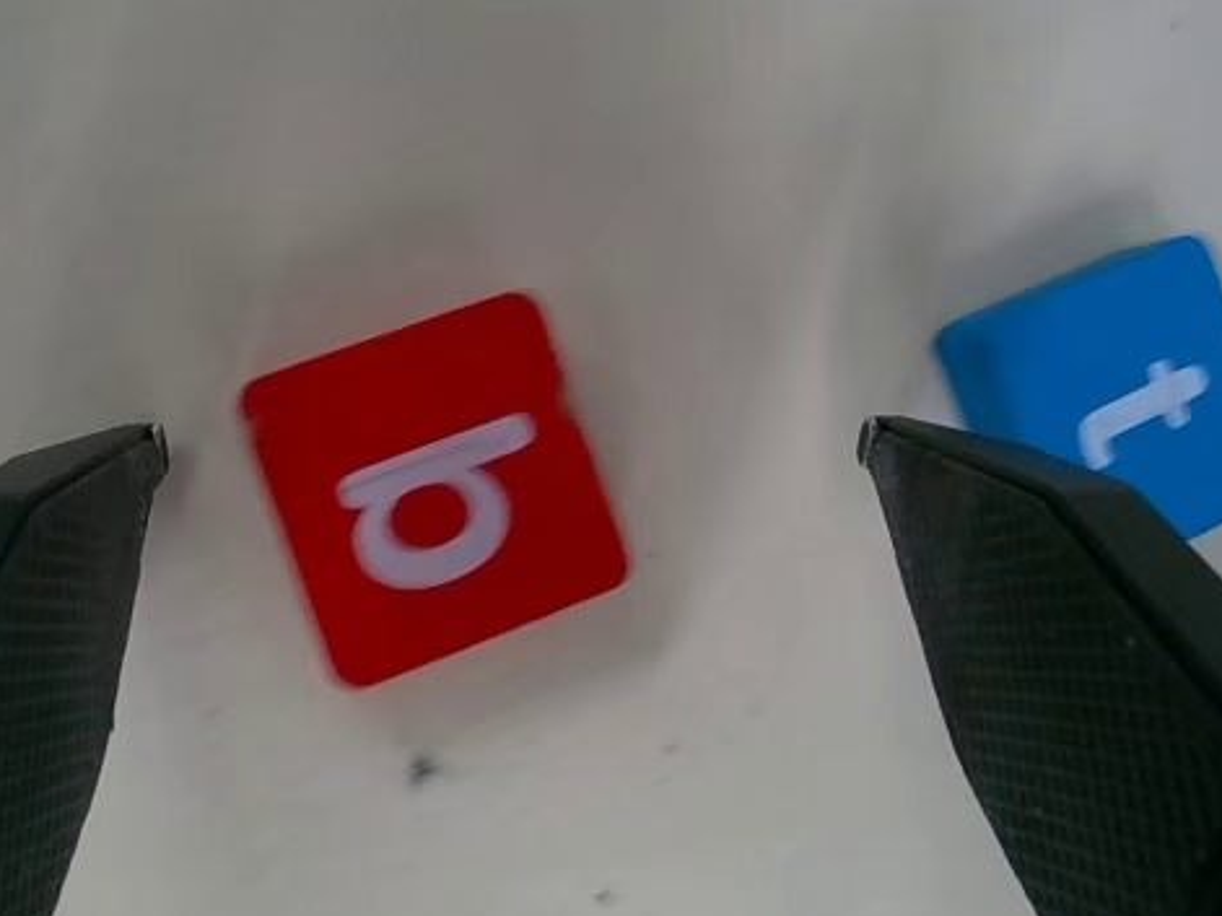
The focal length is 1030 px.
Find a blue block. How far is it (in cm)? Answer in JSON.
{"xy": [1116, 369], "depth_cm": 11.2}
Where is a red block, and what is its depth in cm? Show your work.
Location: (429, 473)
Endpoints: (382, 337), (488, 638)
Size in pixels = sqrt((488 - 382)^2 + (638 - 337)^2) = 319 px
True size ≈ 3.1 cm
Depth = focal length * true size / size in pixels = 1030 * 3.1 / 319 = 10.0 cm
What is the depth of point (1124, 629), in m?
0.07
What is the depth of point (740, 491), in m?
0.12
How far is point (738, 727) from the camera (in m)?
0.12
